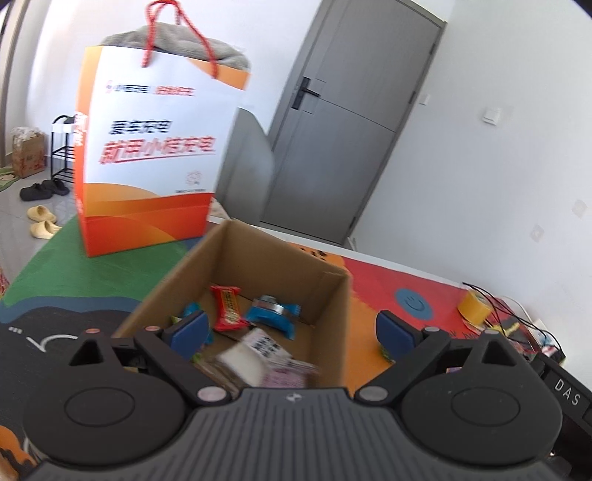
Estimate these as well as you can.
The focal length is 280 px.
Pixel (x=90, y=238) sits 1 ft from the camera.
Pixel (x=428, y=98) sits 5 ft from the camera.
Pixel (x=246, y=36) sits 4 ft from the camera.
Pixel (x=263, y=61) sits 5 ft from the camera.
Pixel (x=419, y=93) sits 5 ft from the camera.
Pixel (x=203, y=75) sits 1 ft from the camera.
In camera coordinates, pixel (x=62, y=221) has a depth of 4 ft.
